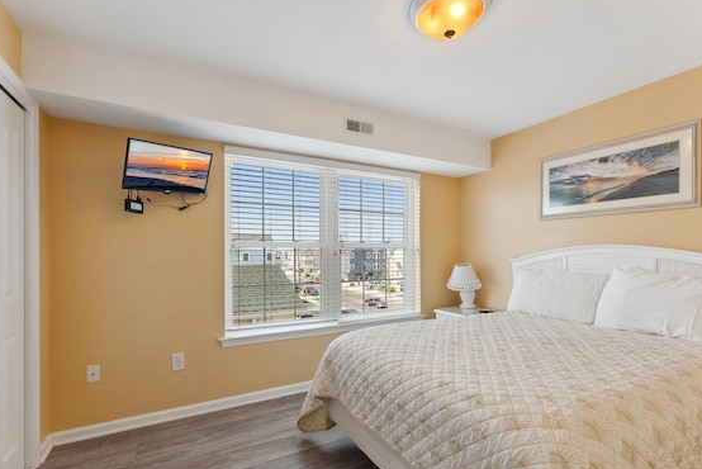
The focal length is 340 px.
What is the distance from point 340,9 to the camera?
69.2 inches

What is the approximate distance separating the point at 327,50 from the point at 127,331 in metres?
2.36

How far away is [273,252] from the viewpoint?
9.99 feet

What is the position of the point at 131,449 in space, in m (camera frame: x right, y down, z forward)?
(-1.40, 1.37, 2.11)

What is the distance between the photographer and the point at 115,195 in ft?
7.87

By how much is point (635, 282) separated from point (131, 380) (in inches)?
139

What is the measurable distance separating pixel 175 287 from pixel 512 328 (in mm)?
2468

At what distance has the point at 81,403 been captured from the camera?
2248 millimetres

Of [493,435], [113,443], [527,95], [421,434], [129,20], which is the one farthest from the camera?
[527,95]

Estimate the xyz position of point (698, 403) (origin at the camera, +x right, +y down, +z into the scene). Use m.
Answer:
(1.35, 0.66, 1.30)

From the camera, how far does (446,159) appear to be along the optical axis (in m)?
3.36

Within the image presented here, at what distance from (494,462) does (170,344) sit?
2358 mm

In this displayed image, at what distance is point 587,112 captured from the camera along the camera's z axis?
2876mm

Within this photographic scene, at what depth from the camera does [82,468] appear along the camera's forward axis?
75.5 inches

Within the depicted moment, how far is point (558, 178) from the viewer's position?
10.0 feet

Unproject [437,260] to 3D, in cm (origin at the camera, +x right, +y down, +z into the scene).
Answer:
(100, 30, 389)

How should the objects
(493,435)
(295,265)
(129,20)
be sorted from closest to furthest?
(493,435) → (129,20) → (295,265)

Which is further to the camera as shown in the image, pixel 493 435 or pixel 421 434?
pixel 421 434

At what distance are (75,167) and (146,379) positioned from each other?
1.56 metres

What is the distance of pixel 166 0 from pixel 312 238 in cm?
200

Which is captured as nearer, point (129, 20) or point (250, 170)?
point (129, 20)

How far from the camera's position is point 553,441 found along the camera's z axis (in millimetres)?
987

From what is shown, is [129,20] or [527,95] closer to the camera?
[129,20]
